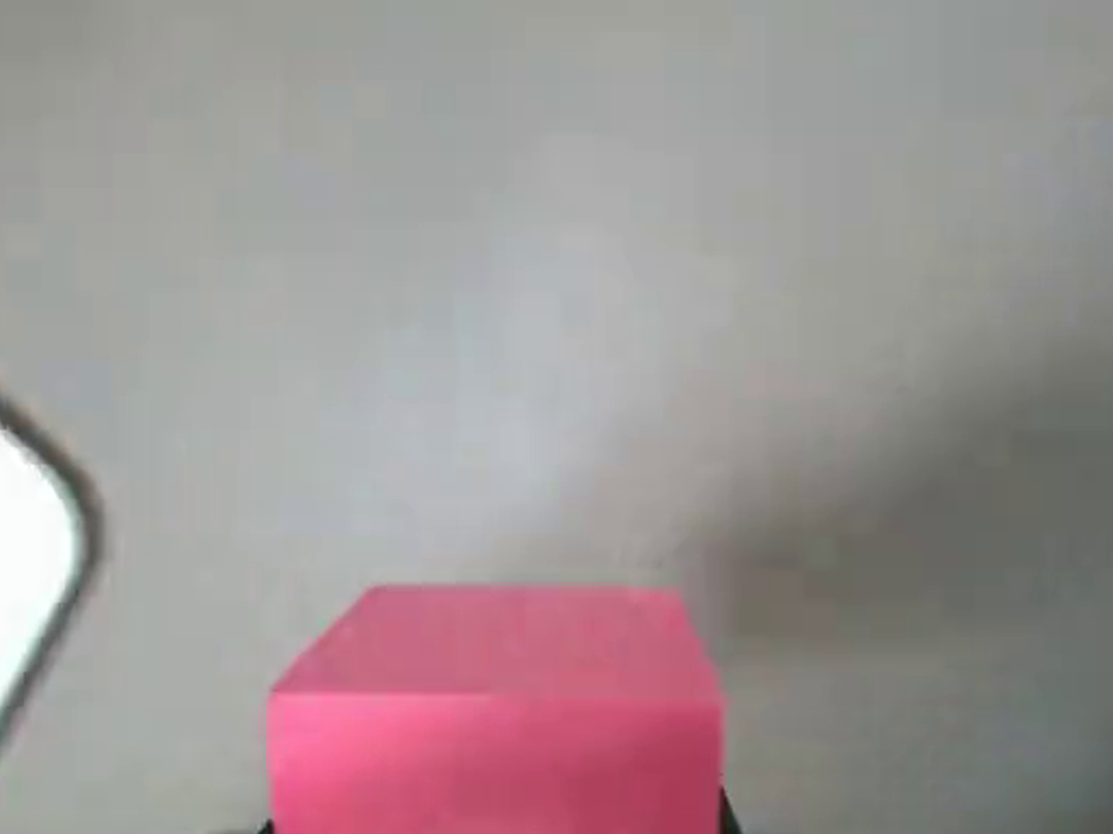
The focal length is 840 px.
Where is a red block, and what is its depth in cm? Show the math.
Pixel: (495, 757)
Edges: (273, 802), (716, 802)
Size in pixels = 716 − 273 = 443 px
Physical size ≈ 5.8 cm
Distance from the camera = focal length × physical size ÷ size in pixels = 840 × 5.8 ÷ 443 = 11.0 cm
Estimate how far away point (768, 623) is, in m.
0.269
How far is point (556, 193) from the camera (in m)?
0.263
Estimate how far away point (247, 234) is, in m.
0.295
